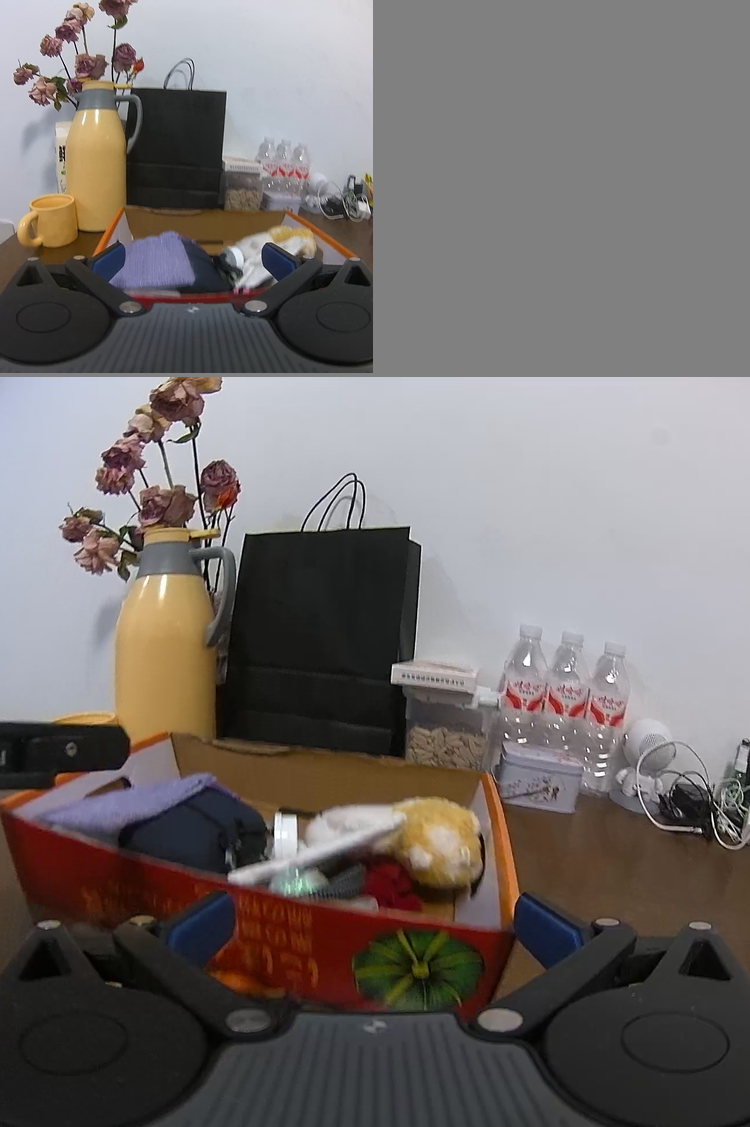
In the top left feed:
The purple cloth @ x=155, y=261 lies at roughly 23.2 cm from the camera.
The distance from the camera to the yellow thermos @ x=96, y=161 comes out to 39.4 cm.
In camera coordinates, the surface at x=228, y=109 has a depth of 62.7 cm.
Seen from the camera, the black paper bag @ x=177, y=149 lies at a depth of 54.1 cm.
The range from the camera to the yellow mug @ x=52, y=221 is 32.3 cm.
